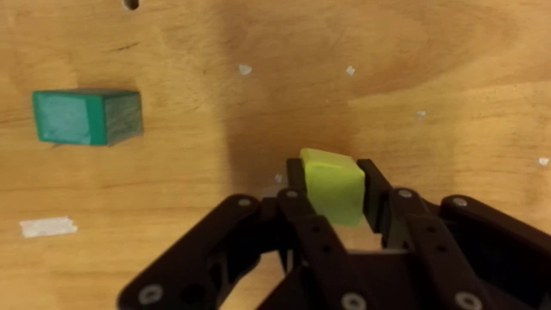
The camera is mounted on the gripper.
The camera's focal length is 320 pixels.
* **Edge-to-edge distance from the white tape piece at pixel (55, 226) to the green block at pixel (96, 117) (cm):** 8 cm
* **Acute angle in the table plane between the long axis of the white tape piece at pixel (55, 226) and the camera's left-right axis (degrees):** 8°
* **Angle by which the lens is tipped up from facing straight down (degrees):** 15°
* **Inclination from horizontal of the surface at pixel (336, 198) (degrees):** 4°
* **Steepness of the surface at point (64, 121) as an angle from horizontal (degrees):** 1°
